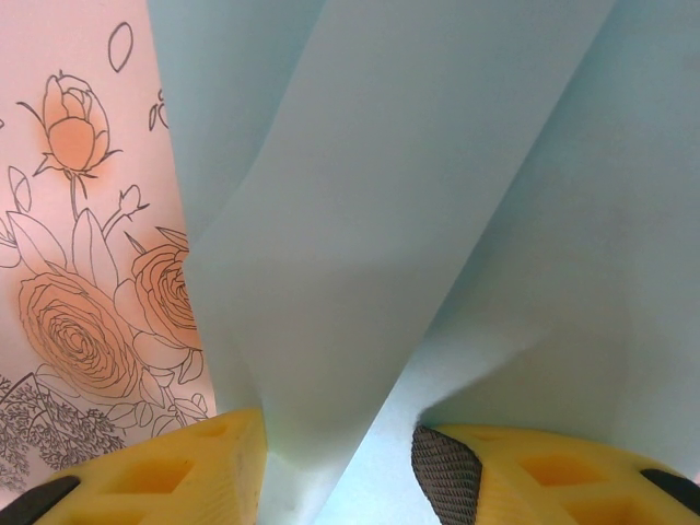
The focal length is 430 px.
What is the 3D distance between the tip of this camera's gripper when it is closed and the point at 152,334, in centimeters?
5.3

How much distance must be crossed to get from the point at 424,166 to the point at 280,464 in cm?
7.8

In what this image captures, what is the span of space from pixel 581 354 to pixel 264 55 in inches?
2.76

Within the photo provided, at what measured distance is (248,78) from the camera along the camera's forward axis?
67mm

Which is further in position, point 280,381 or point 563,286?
point 280,381

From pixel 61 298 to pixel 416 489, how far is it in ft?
0.318

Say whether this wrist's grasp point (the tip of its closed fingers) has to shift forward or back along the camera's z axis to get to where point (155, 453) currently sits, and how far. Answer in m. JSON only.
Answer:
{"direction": "back", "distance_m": 0.024}

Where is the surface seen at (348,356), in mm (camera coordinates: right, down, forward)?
(-1, 18, 83)

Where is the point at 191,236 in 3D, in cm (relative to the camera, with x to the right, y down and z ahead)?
(-3.2, -0.5, 8.4)

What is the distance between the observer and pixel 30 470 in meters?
0.152

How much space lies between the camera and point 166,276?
9.1cm

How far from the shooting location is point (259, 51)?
6.5 centimetres

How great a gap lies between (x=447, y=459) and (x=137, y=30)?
93 mm

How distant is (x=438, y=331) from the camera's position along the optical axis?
77 mm

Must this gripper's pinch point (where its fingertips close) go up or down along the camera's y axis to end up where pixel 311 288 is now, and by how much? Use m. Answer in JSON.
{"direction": "up", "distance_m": 0.031}

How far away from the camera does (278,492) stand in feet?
0.350

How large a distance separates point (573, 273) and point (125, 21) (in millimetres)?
83

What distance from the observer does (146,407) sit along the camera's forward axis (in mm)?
114

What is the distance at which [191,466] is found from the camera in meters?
0.068

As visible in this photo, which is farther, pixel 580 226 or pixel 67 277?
pixel 67 277

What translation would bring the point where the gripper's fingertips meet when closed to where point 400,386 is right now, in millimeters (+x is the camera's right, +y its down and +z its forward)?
(8, -11, -9)

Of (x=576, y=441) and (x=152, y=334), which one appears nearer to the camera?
(x=576, y=441)

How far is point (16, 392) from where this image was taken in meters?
0.131

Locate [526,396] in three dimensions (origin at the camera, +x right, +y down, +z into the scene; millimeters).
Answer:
(31, 24, 77)

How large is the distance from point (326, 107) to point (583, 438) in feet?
0.239
